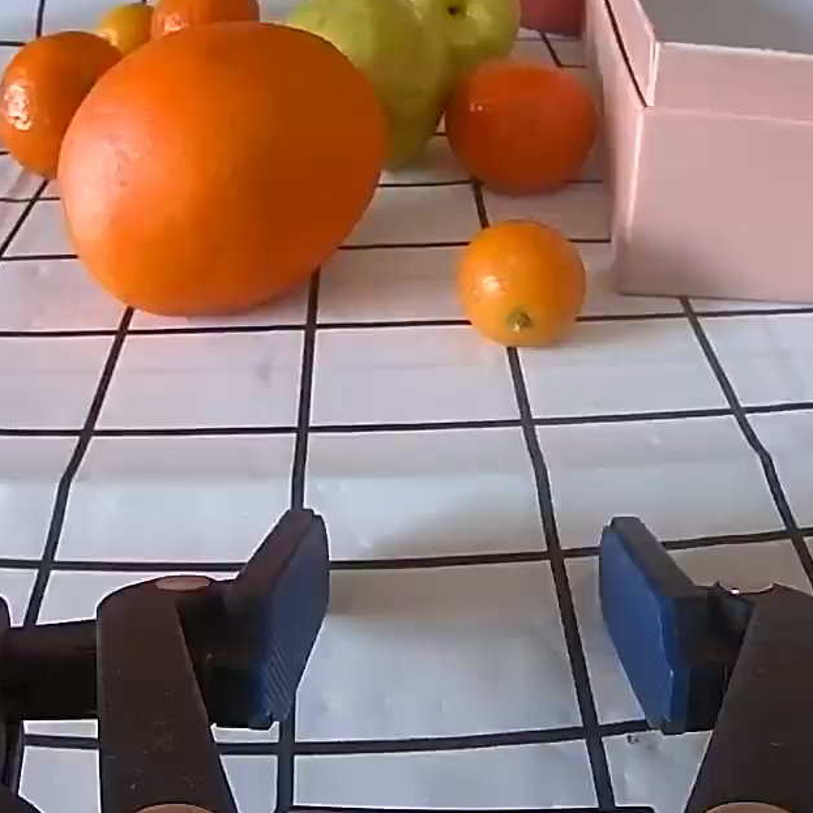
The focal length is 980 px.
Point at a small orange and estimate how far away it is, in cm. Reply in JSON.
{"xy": [518, 276], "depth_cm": 21.8}
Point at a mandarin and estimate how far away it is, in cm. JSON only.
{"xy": [221, 163], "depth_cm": 20.3}
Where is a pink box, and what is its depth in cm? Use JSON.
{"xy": [808, 98], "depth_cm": 21.9}
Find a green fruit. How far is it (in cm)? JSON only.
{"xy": [359, 16], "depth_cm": 28.0}
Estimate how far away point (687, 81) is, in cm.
22.0
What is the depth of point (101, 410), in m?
0.207
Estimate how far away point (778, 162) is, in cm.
22.7
